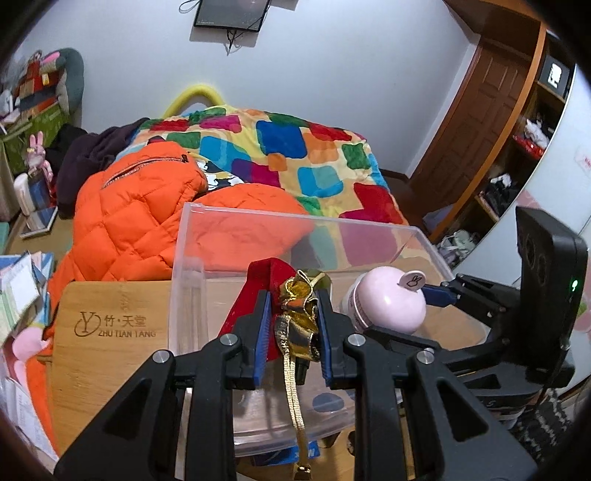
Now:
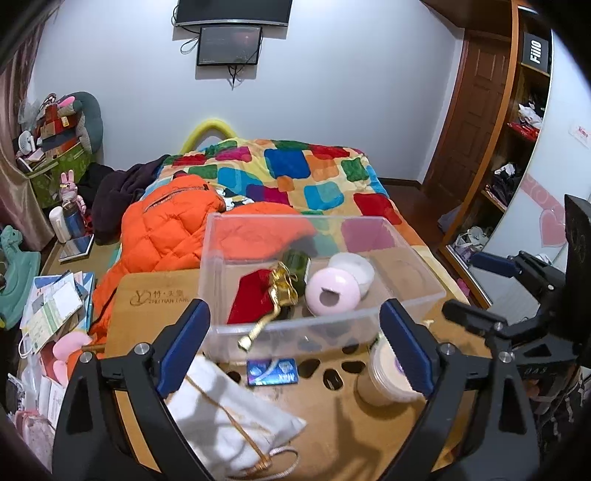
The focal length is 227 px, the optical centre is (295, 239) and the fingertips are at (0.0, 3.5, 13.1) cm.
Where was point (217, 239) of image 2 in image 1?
[193, 236]
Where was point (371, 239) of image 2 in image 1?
[391, 248]
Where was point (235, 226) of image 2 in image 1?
[220, 217]
